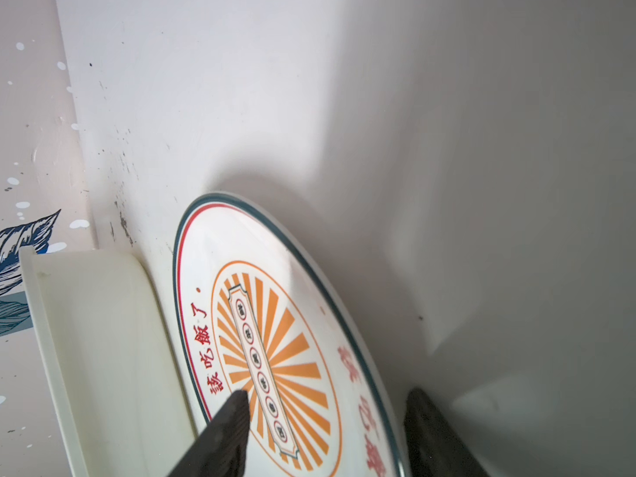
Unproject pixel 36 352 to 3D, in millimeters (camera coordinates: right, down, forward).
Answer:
(-564, 214, 612)

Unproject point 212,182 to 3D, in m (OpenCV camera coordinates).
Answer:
(-0.059, -0.030, 0.169)

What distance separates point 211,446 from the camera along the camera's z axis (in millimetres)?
71

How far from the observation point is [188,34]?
0.499ft

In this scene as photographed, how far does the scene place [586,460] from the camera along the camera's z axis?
0.209 feet

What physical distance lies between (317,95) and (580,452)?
11.2cm

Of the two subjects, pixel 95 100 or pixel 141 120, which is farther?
pixel 95 100

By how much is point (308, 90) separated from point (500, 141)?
6.3cm

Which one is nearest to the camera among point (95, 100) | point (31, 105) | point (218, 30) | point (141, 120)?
point (218, 30)

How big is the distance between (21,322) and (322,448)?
0.707 meters

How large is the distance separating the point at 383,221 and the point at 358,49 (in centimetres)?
4.7

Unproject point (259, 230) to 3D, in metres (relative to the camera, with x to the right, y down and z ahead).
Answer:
(-0.023, -0.003, 0.119)

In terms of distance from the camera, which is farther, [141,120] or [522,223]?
[141,120]

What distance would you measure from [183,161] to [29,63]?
1.335 feet

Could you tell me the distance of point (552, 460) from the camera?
0.225 feet

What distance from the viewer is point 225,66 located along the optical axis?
0.133 m

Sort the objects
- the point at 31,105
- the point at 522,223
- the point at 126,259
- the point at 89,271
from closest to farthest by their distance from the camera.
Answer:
the point at 522,223 → the point at 89,271 → the point at 126,259 → the point at 31,105

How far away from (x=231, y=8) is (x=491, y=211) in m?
0.124

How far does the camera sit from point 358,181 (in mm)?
93

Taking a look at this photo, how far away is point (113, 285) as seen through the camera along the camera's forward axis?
0.931 ft

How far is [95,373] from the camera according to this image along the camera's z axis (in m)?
0.252

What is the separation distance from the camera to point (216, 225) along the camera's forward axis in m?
0.144
